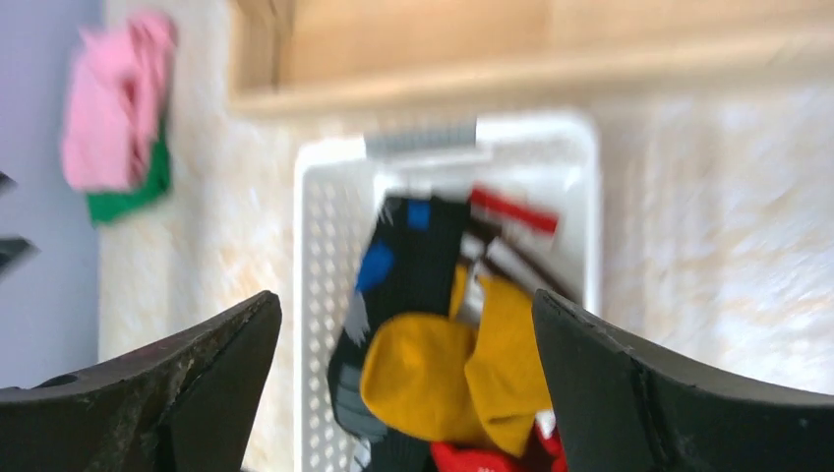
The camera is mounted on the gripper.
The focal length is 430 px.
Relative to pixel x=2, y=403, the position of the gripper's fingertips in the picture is higher.
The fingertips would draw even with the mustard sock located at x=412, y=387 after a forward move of 23 millimeters.
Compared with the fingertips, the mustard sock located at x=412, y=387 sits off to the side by 1 millimeter right.
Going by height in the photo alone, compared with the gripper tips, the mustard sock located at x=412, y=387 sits lower.
